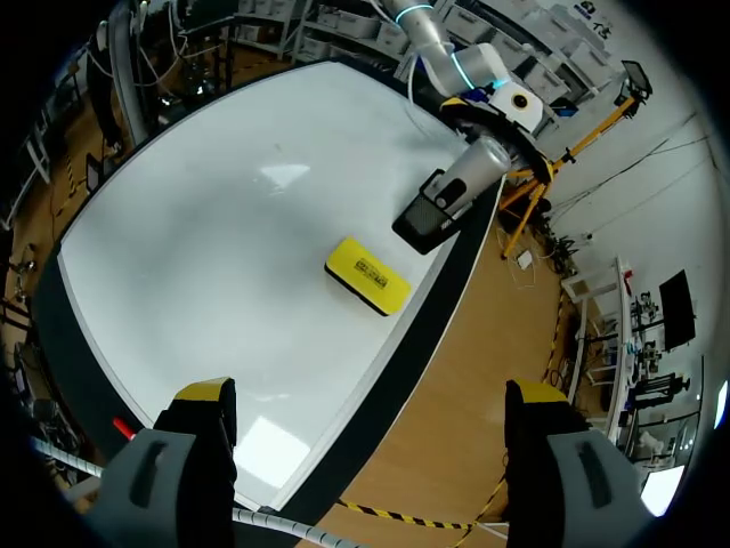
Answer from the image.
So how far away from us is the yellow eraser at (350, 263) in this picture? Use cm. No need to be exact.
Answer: 30 cm
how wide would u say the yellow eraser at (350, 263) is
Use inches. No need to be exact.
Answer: 2 in
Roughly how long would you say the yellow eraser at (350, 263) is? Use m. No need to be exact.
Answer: 0.11 m
